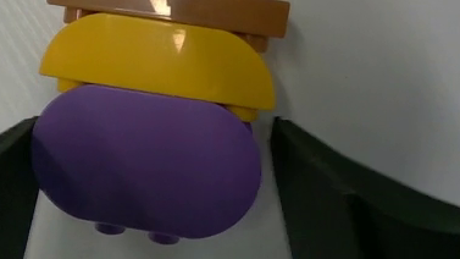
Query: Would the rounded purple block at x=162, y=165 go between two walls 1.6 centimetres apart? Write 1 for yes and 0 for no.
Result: 0
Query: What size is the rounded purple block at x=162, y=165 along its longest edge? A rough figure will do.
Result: In the real world, the longest dimension of the rounded purple block at x=162, y=165 is about 6 centimetres.
